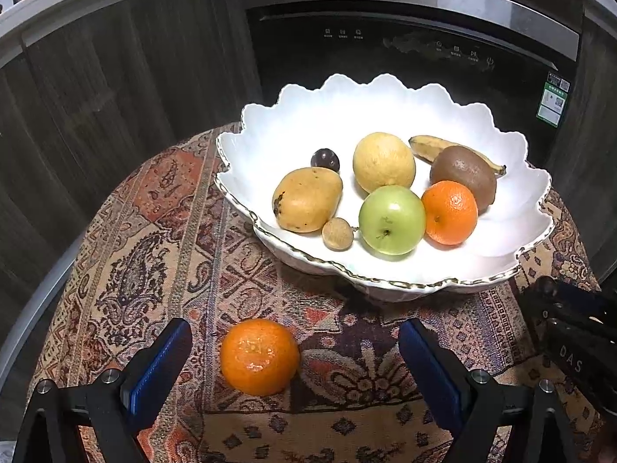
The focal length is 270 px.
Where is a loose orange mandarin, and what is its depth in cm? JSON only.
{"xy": [259, 356], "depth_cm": 13.1}
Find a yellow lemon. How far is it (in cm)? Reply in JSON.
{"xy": [383, 162], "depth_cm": 18.9}
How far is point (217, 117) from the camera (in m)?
0.511
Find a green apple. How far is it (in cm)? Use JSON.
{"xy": [391, 220], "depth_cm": 16.2}
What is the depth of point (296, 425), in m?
0.132
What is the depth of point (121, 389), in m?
0.061
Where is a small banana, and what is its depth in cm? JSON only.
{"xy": [433, 146], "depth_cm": 23.0}
